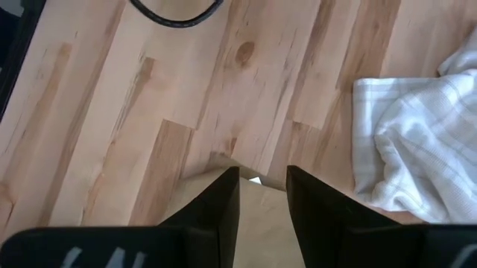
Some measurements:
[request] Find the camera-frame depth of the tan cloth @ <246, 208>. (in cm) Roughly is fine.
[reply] The depth is 26 centimeters.
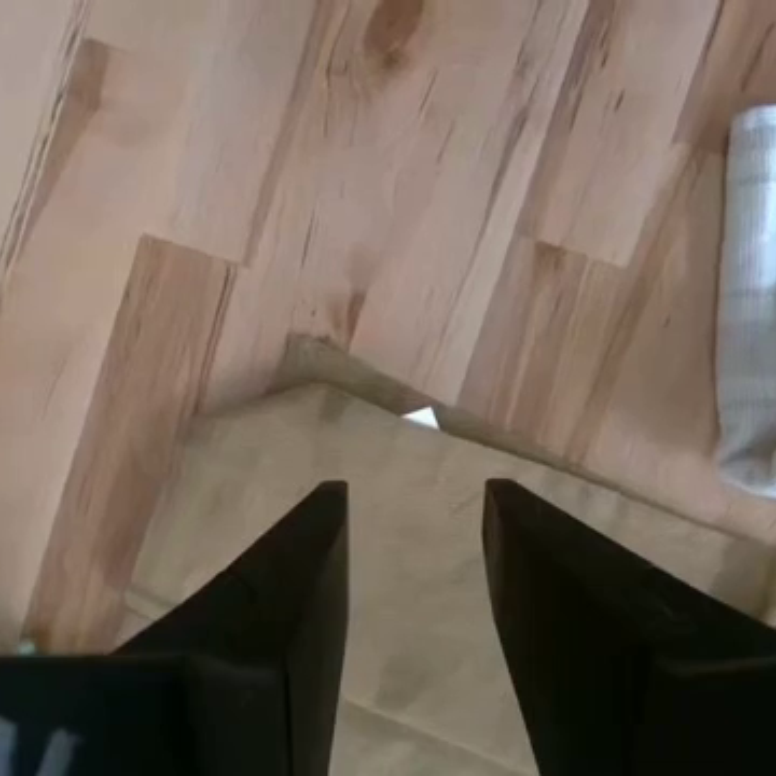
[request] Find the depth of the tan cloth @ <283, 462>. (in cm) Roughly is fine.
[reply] The depth is 26 centimeters.
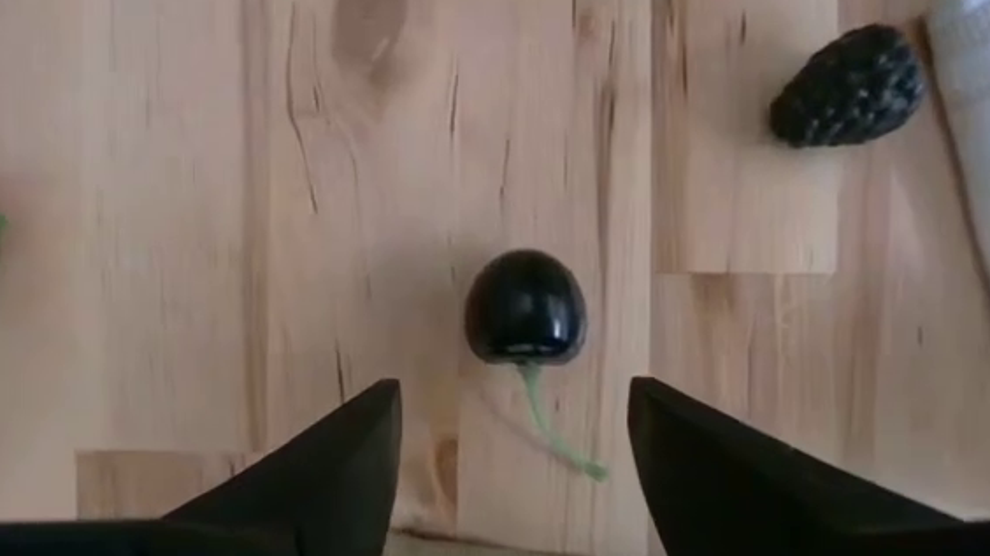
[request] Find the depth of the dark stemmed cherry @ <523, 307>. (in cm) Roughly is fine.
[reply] The depth is 11 centimeters.
